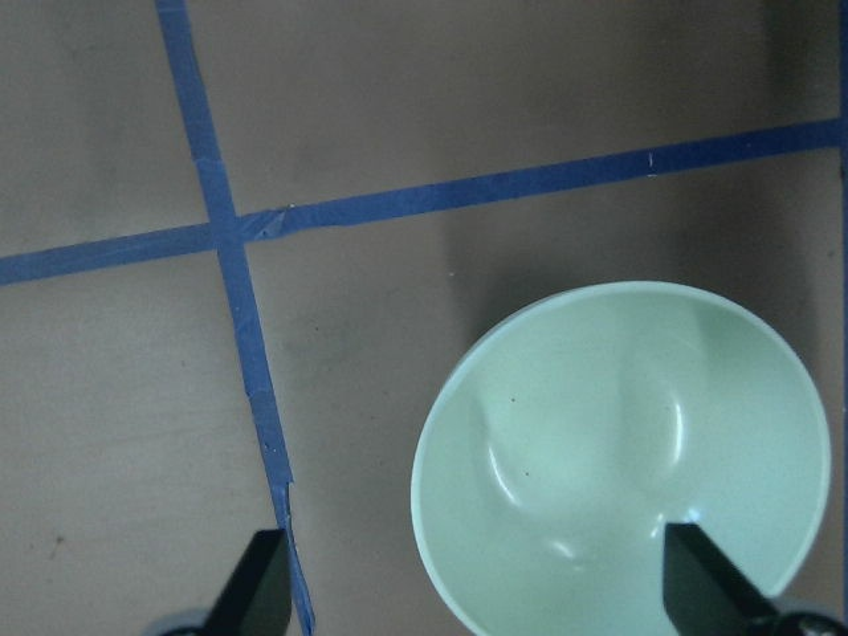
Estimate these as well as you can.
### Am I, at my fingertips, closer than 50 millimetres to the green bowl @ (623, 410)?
no

